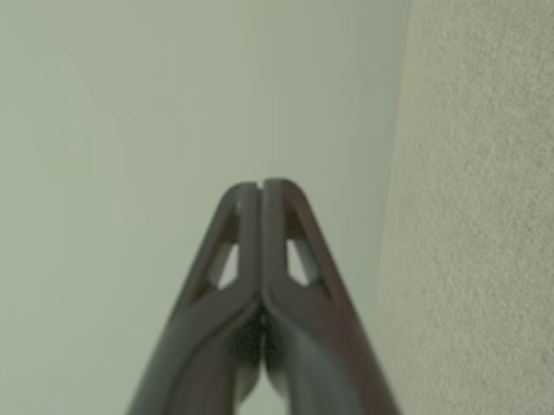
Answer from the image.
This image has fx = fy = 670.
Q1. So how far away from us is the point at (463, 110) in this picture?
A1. About 339 millimetres

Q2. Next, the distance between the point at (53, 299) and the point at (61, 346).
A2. About 99 millimetres

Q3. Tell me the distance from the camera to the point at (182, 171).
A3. About 882 millimetres

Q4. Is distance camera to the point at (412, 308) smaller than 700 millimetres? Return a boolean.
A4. True

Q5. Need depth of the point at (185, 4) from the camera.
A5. About 750 millimetres

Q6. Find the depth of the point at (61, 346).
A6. About 1056 millimetres

